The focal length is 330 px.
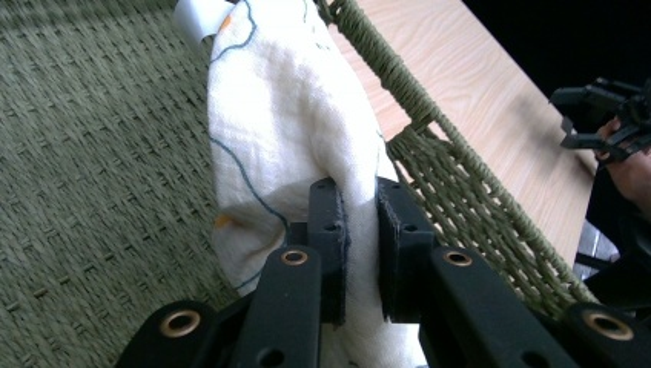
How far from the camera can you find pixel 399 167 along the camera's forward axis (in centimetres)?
22.8

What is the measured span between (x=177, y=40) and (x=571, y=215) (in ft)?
1.696

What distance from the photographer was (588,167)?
54.5 cm

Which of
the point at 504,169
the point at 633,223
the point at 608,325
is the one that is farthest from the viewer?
the point at 633,223

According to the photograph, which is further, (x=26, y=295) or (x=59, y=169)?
(x=59, y=169)

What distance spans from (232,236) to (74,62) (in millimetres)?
189

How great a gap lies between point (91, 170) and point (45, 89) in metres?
0.062

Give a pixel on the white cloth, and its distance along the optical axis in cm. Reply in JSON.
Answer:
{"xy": [284, 131], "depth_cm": 11.5}

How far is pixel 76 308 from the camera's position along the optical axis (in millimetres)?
168

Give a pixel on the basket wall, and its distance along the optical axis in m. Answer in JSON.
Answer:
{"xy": [461, 200], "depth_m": 0.203}

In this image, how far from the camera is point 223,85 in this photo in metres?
0.114

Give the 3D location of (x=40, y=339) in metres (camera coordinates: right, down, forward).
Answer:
(-0.135, 0.074, 0.157)

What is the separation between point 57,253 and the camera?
174 millimetres

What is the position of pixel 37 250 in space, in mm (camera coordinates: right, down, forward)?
(-149, 34, 170)

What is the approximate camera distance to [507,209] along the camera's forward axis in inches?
7.24

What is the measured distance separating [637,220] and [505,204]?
528mm

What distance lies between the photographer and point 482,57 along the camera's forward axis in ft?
1.761

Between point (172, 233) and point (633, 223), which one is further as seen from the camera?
point (633, 223)

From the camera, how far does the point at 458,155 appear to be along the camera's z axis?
19.2 cm
